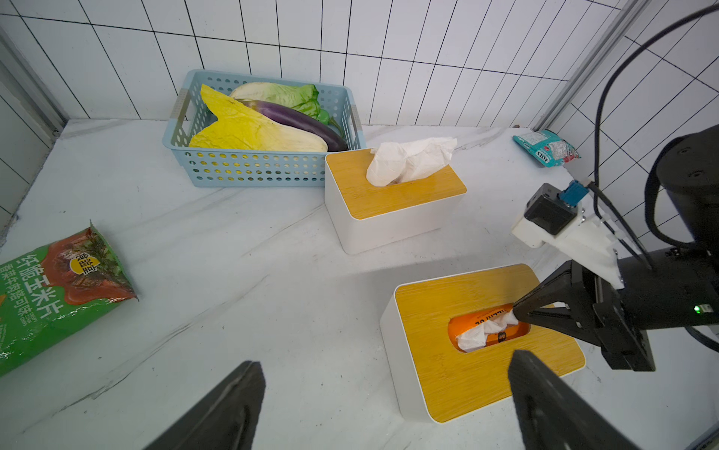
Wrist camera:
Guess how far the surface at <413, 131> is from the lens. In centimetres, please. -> About 65.2 centimetres.
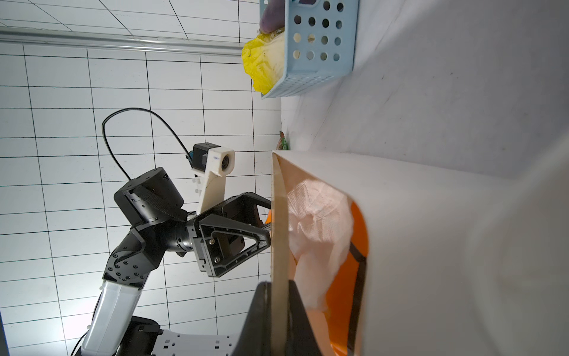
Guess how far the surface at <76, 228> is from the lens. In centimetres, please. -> About 66.4 centimetres.
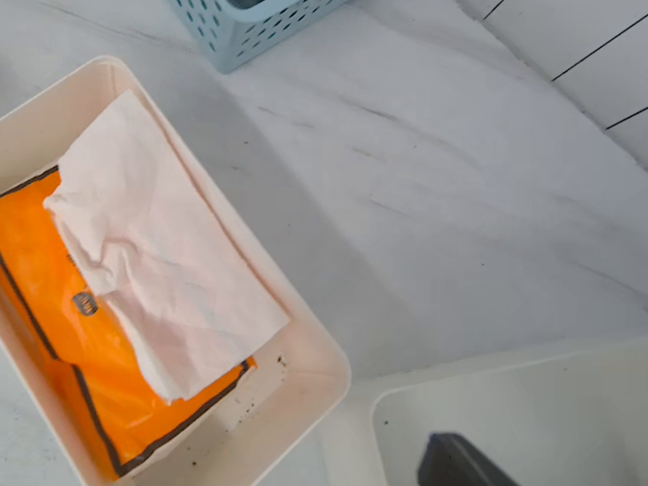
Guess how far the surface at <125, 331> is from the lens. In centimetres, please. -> About 23.8 centimetres.
